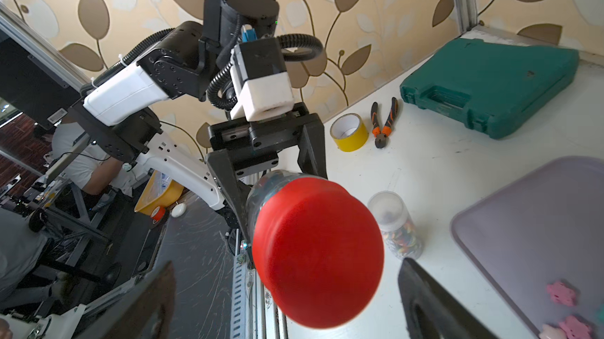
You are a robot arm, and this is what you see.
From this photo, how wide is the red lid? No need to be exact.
56 millimetres
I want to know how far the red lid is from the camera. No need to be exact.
105 millimetres
